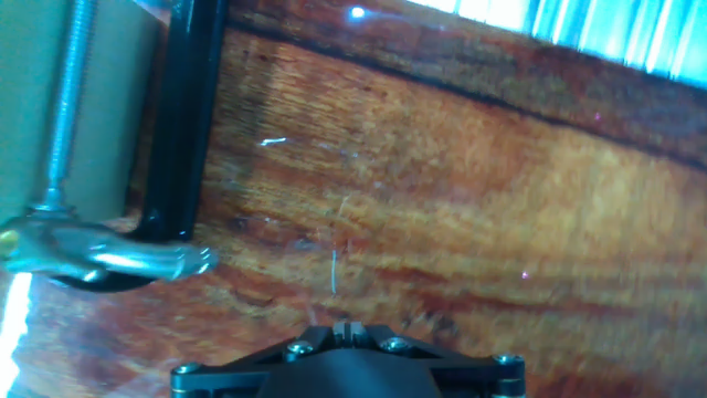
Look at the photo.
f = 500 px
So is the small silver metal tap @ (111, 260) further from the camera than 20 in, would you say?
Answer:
no
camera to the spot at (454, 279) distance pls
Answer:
The depth is 41.9 cm.
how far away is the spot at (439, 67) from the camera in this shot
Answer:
About 40.9 cm from the camera.
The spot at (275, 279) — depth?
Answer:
The camera is 42.2 cm from the spot at (275, 279).
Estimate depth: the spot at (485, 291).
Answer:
41.9 cm from the camera.
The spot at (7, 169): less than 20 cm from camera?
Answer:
no
